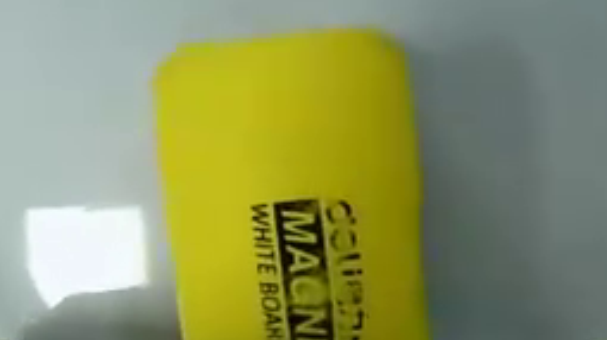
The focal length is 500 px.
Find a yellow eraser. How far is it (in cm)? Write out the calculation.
Location: (286, 134)
Opposite edges: (179, 301), (421, 275)
Size in pixels = √((421 - 179)² + (301 - 275)²) = 243 px
True size ≈ 4.6 cm
Distance = focal length · true size / size in pixels = 500 · 4.6 / 243 = 9.5 cm
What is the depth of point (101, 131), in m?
0.119
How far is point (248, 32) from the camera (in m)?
0.123
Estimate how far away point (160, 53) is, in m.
0.122
